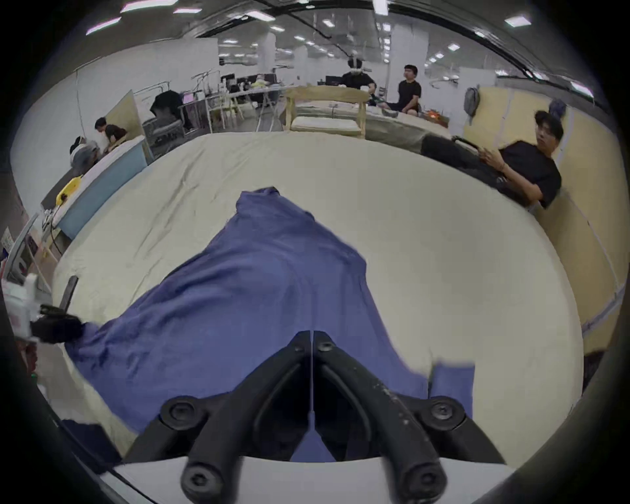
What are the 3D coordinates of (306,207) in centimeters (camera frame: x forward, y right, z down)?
(36.7, -1.7, -9.0)

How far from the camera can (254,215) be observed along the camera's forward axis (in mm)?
335

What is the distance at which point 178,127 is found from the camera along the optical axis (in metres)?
2.132

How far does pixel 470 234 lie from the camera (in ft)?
1.121

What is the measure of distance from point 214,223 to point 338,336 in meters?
0.308

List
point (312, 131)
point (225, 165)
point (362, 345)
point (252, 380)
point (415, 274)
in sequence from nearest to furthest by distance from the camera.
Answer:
point (252, 380), point (362, 345), point (415, 274), point (225, 165), point (312, 131)

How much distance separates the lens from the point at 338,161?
52.6 cm

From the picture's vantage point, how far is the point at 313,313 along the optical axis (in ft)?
0.763

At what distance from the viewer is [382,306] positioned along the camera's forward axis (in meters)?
0.239

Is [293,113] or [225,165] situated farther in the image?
[293,113]

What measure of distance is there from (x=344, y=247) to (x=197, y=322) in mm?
252

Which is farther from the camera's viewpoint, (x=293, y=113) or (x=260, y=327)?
(x=293, y=113)

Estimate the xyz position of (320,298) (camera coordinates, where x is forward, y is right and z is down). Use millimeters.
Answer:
(246, 7, 62)

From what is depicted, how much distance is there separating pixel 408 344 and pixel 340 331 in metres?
0.093

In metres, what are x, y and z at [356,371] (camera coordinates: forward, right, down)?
(0.067, 0.017, 0.050)

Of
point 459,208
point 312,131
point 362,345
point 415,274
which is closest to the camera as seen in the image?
point 362,345

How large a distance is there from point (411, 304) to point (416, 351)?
6.8 cm

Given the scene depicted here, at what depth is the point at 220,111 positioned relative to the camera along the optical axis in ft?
8.981

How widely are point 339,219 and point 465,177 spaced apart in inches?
27.52

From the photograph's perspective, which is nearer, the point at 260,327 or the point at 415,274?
the point at 260,327

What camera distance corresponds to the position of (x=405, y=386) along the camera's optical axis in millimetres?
169

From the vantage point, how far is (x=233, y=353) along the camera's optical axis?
0.632ft

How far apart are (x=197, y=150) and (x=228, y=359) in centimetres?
86.6
